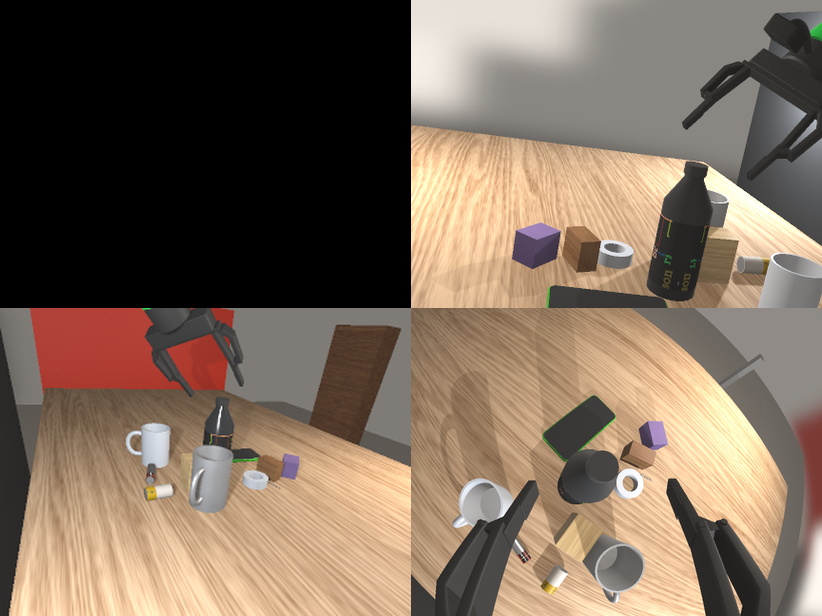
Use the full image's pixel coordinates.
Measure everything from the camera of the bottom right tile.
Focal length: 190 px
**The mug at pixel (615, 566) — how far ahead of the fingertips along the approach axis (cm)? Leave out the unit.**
6.6

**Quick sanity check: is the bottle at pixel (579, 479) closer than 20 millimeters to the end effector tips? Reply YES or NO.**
NO

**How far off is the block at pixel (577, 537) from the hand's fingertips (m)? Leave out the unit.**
0.141

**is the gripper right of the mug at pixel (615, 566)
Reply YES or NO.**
NO

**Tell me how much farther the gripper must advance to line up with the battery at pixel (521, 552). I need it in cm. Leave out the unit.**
4.4

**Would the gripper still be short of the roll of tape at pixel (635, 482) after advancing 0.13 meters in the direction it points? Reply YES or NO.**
YES

